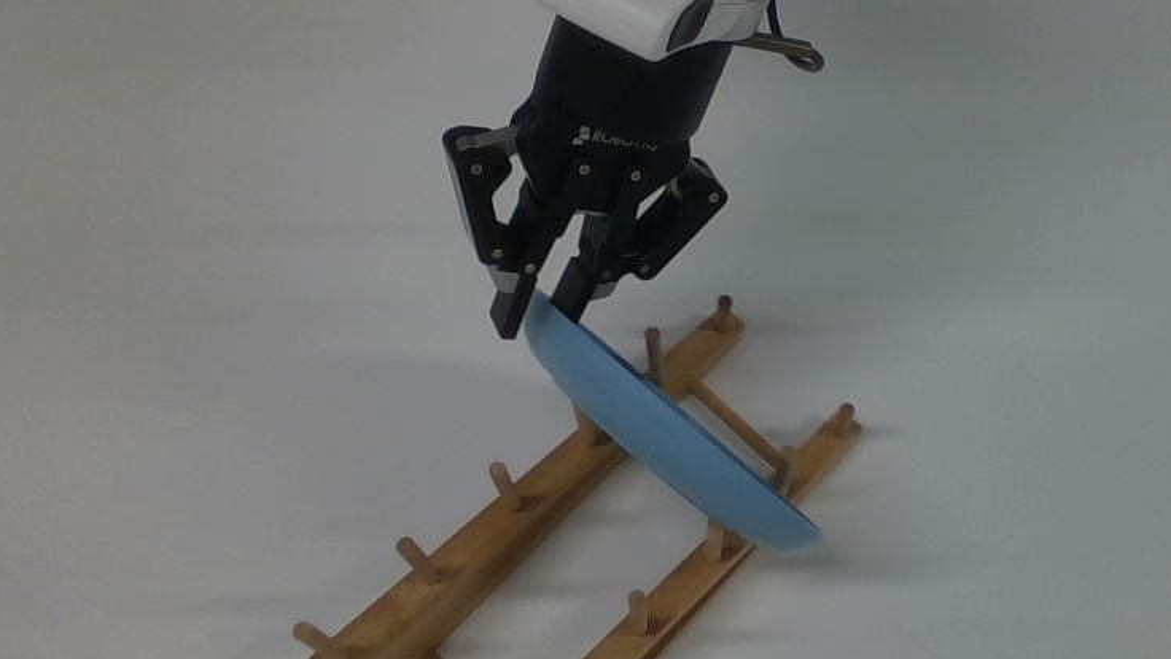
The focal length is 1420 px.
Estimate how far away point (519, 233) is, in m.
0.646
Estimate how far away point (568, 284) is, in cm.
67.6
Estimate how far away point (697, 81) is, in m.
0.586
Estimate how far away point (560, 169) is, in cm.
61.4
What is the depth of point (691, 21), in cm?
53.1
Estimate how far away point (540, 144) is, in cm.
60.2
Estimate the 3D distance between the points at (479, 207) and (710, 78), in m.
0.114
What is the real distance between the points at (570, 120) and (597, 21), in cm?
9.4
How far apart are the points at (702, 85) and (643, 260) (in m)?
0.107
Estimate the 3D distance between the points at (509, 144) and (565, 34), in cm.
5.5
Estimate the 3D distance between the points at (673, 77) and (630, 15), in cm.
7.3
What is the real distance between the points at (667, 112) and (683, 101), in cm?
0.8
